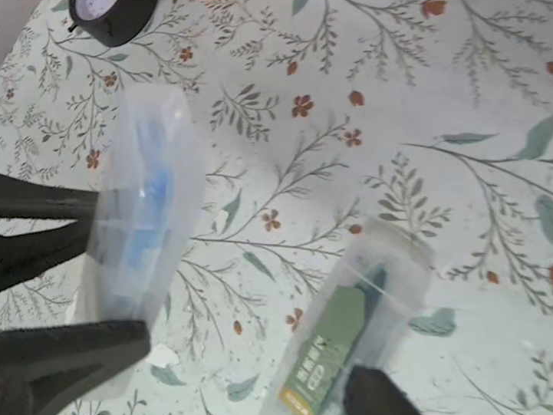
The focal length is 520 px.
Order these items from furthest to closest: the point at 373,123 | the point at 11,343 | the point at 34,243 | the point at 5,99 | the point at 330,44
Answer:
the point at 5,99
the point at 330,44
the point at 373,123
the point at 34,243
the point at 11,343

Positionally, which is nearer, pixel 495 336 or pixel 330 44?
pixel 495 336

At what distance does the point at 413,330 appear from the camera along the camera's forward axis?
31.9 cm

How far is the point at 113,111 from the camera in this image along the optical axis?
0.463 meters

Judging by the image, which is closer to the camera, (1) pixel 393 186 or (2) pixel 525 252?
(2) pixel 525 252

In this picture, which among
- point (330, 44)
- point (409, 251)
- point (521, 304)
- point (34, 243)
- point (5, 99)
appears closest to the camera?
point (34, 243)

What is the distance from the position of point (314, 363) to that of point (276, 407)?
0.034 m

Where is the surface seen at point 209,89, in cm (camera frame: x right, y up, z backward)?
(-5.7, 9.3, -41.7)

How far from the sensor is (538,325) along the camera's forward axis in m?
0.296

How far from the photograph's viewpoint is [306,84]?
0.379 metres

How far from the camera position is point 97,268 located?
17.2 cm

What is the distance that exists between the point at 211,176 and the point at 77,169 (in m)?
0.156

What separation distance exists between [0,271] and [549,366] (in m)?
0.258

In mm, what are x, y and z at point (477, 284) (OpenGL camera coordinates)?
(103, -34, -310)

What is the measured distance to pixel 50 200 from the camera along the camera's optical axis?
176 mm

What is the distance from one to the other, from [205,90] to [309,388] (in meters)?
0.222

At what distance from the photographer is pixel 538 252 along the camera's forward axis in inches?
11.87

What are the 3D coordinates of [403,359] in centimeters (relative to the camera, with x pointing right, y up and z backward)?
(6.5, -7.4, -31.9)

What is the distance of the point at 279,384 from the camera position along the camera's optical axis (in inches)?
12.79

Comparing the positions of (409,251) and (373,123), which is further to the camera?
(373,123)

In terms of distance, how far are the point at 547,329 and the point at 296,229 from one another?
0.140 metres

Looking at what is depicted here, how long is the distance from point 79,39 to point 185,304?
30.3cm

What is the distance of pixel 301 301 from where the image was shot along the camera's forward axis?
1.139 ft
